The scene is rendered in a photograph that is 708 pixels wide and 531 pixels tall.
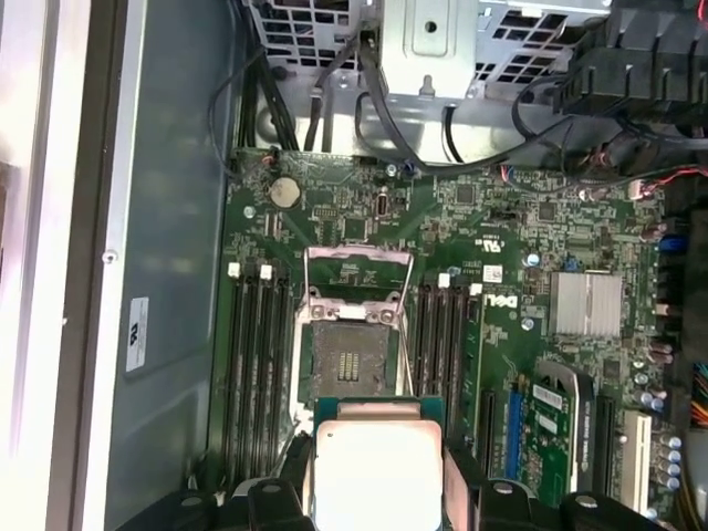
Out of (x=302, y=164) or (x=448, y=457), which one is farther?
(x=302, y=164)

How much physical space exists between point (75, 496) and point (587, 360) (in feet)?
0.986

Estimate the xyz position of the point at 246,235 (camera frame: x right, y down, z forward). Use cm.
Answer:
(-7.2, -2.5, 29.8)

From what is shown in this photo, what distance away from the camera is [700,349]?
0.869 ft

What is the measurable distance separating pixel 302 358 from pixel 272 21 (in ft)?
0.689

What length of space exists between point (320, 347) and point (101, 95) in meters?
0.194

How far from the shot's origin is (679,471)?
292mm

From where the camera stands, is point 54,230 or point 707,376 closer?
point 707,376

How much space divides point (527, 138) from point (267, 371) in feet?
0.770

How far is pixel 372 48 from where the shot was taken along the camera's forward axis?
239 millimetres

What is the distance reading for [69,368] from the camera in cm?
14.3

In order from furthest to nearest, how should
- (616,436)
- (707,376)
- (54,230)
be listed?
(54,230) > (616,436) > (707,376)

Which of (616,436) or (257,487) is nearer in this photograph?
(257,487)

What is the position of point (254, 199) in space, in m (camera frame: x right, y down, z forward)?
(-0.066, -0.049, 0.298)

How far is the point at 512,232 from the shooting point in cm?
30.3

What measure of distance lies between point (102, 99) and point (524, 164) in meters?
0.271

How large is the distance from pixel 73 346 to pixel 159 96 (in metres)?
0.108

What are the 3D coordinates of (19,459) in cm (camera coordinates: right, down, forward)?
(-23.8, 13.4, 30.9)

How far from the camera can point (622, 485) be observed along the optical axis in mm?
293

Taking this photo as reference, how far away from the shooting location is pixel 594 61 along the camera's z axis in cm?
23.0

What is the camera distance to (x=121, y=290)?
0.146 meters

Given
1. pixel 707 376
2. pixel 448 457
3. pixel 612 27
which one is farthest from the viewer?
pixel 707 376

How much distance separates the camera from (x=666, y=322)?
297 millimetres
